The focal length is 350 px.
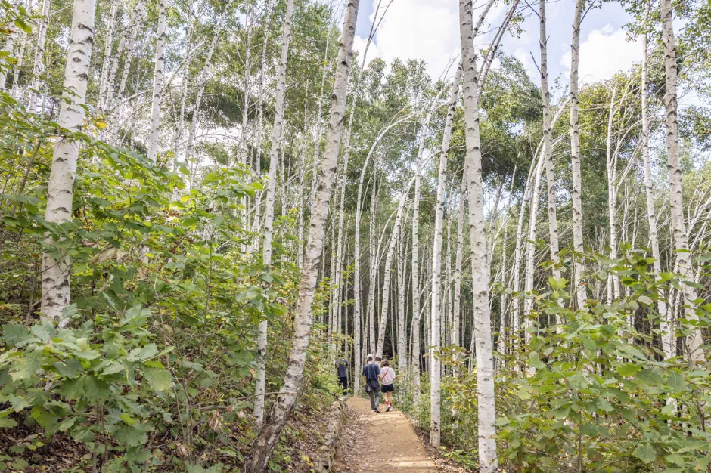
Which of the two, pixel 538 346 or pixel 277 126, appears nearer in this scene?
pixel 538 346

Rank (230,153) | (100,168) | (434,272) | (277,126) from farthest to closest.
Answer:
(230,153), (434,272), (277,126), (100,168)

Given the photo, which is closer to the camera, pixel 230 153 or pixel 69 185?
pixel 69 185

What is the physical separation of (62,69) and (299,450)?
10970 mm

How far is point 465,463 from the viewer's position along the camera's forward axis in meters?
5.76

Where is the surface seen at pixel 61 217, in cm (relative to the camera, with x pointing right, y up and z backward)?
(-204, 13, -240)

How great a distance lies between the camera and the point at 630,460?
7.74ft

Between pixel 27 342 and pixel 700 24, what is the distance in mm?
11612

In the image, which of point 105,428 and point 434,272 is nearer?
point 105,428

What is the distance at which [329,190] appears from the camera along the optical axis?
3.58 meters

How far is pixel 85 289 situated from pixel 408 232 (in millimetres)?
18629

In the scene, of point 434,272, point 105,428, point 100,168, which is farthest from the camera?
point 434,272

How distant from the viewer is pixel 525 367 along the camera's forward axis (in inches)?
166

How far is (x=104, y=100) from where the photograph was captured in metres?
9.42

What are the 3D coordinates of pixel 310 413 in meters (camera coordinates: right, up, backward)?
(-0.84, -3.32, -6.47)

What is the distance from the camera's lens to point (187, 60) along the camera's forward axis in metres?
9.16

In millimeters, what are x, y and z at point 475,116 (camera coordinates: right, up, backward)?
(1407, 1407, -4055)

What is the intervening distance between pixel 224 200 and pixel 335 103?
1835mm

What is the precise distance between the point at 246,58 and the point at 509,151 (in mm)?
10873

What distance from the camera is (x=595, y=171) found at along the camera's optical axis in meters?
16.1

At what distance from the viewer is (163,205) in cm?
262

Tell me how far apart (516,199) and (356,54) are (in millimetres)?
11822

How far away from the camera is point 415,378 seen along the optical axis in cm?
1148
